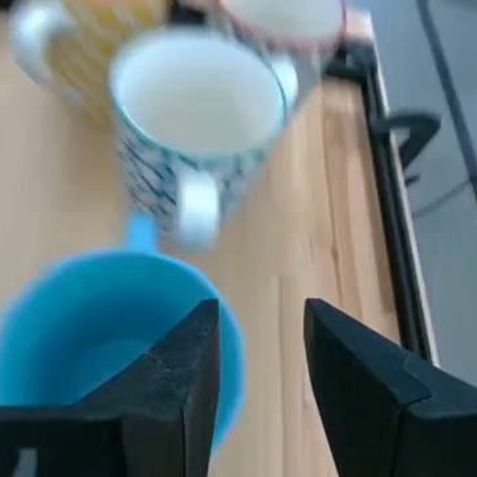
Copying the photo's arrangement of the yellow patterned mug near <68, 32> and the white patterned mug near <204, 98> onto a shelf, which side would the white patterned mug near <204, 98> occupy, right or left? Right
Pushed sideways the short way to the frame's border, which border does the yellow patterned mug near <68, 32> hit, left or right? Left
